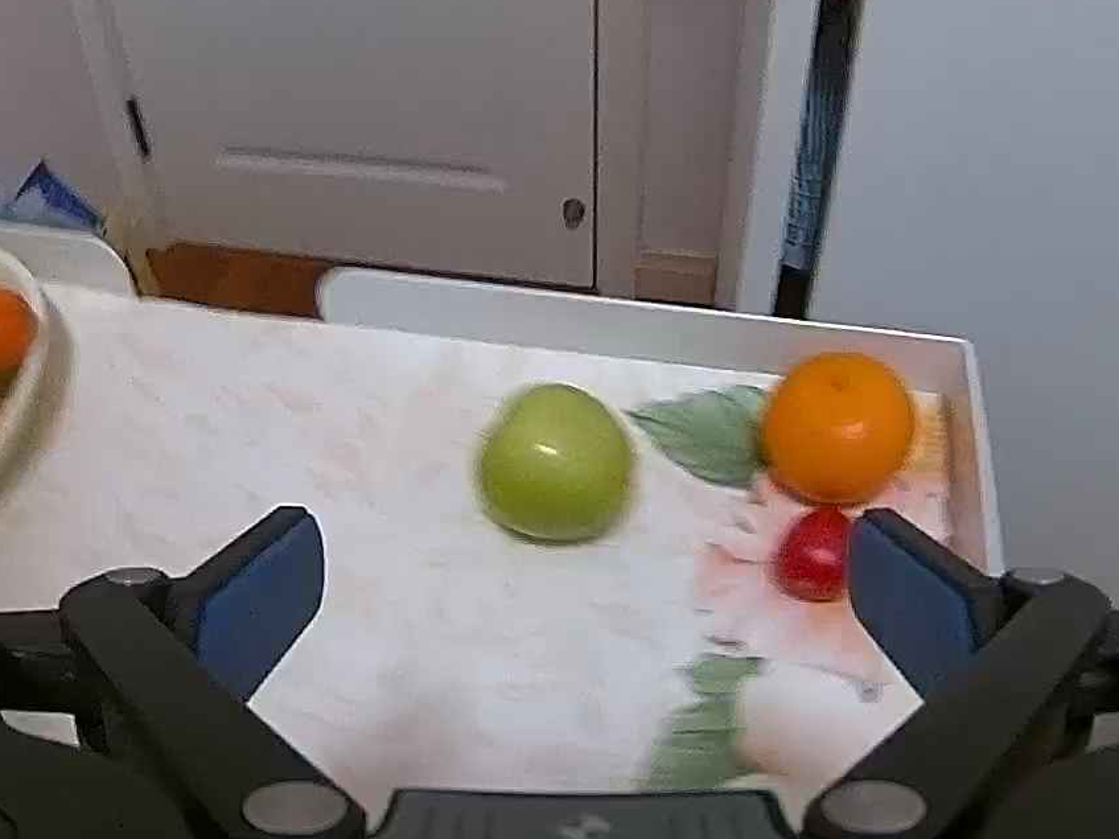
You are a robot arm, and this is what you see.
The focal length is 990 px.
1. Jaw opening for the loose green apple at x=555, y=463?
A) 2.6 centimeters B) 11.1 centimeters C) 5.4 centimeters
C) 5.4 centimeters
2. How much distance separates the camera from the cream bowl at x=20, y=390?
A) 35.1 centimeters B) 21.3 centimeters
A) 35.1 centimeters
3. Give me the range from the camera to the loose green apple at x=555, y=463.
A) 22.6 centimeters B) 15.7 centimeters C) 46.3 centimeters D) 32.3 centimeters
D) 32.3 centimeters
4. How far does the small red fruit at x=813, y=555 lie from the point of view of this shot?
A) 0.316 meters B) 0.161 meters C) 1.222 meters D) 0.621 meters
A) 0.316 meters
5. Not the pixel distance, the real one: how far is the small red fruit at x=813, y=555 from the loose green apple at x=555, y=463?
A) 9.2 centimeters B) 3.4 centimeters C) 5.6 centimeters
A) 9.2 centimeters
